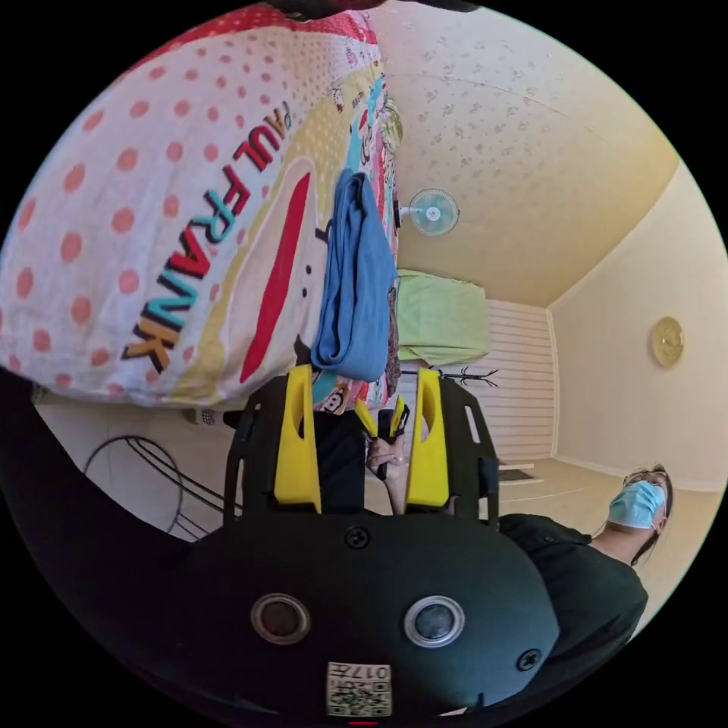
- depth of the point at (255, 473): 2.6 inches.
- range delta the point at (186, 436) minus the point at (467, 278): -60.8 inches.
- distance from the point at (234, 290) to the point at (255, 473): 3.3 inches.
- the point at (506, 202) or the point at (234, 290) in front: The point at (234, 290).
